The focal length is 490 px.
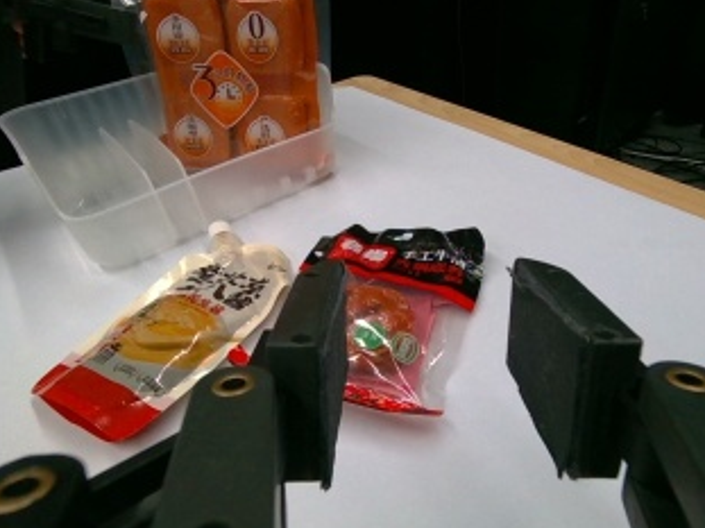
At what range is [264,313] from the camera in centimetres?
30.1

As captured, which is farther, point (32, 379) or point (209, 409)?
point (32, 379)

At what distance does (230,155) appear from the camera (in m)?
0.443

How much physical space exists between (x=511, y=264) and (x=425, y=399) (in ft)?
0.412

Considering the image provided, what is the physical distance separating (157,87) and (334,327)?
1.420 ft

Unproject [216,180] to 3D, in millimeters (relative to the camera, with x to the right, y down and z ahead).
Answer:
(-102, -63, 378)

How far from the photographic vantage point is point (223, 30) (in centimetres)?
40.4

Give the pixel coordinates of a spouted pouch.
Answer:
[162, 331]

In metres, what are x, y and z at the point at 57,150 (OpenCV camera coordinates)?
(-0.247, -0.095, 0.429)

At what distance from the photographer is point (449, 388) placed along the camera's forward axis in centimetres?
25.1

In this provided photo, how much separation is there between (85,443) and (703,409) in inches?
10.87

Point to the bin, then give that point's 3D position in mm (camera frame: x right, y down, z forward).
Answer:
[78,162], at (-237, -89, 441)

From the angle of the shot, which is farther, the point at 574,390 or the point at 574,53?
the point at 574,53

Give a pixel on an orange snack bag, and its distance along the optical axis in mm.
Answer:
[236, 75], 414 mm

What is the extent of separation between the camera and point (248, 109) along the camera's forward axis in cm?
42.2

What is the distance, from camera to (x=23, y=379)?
0.974ft

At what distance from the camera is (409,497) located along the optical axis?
210 millimetres

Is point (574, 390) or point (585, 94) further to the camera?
point (585, 94)

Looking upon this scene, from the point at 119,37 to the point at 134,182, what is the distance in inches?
5.39

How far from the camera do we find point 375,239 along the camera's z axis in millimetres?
339
